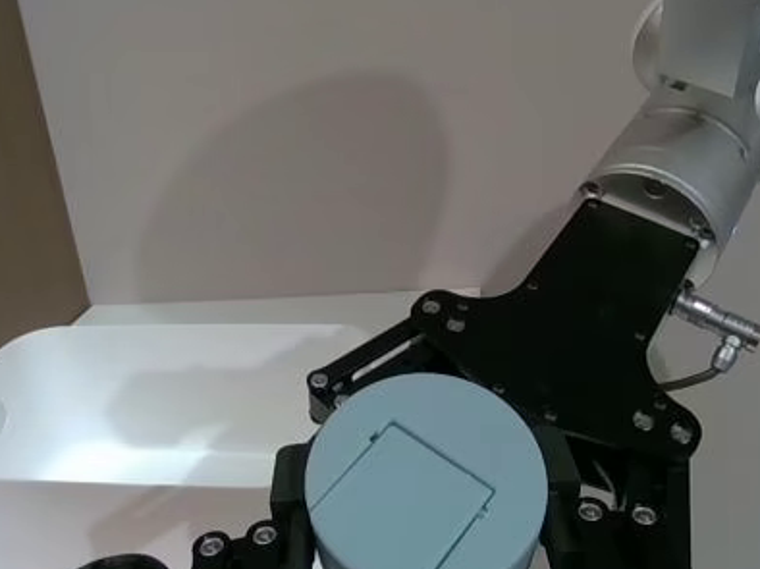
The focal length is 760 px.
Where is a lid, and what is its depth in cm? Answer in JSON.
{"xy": [423, 469], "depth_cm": 15.7}
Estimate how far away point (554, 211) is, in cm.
83.3
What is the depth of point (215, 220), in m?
0.88
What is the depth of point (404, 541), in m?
0.15
